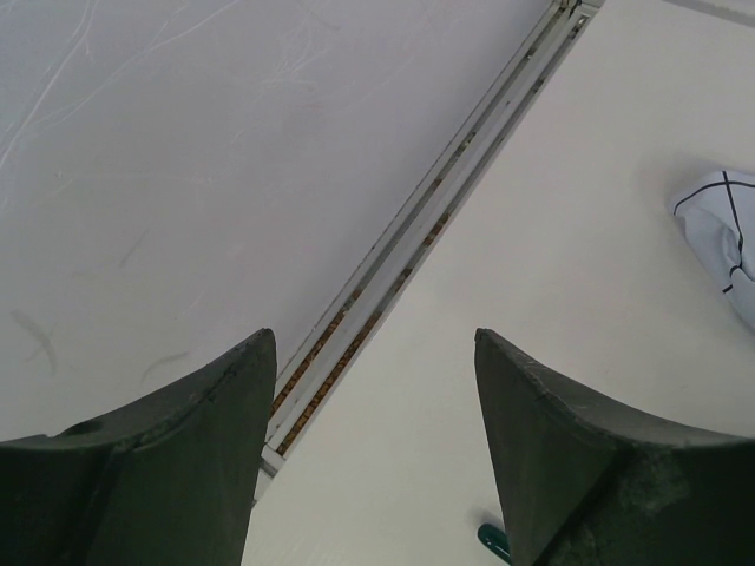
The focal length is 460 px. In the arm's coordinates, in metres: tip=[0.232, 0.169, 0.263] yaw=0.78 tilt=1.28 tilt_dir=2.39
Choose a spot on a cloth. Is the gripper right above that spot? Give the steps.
Cloth: at (714, 211)
Going straight down, the gripper lands at: (423, 423)
Gap right in the picture ≈ 0.242 m
Gap up in the picture ≈ 0.149 m
Picture right, in the arm's axes = (cos(yaw), sin(yaw)) = (cos(0.78), sin(0.78)) = (0.711, 0.703)
Picture up, in the arm's axes = (-sin(yaw), cos(yaw)) = (-0.703, 0.711)
Move = gap right × picture right + gap up × picture up = 0.242 × (0.711, 0.703) + 0.149 × (-0.703, 0.711) = (0.067, 0.276) m
New position = tip + move = (0.232, 0.169) + (0.067, 0.276) = (0.299, 0.445) m
Length of the move = √(0.067² + 0.276²) = 0.284 m
Lined up (within 0.02 m)? 0.284 ≥ 0.02, so no
